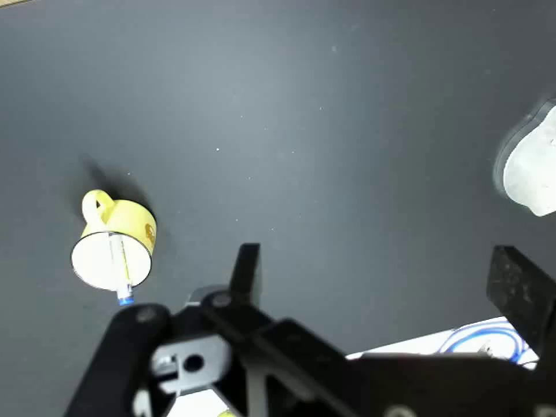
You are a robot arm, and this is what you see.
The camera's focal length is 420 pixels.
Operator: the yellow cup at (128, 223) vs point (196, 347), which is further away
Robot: The yellow cup at (128, 223)
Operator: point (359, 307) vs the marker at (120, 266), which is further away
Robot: Point (359, 307)
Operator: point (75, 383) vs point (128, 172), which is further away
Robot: Point (75, 383)
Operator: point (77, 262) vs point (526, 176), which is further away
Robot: Point (526, 176)
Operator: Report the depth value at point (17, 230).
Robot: 60.2 centimetres
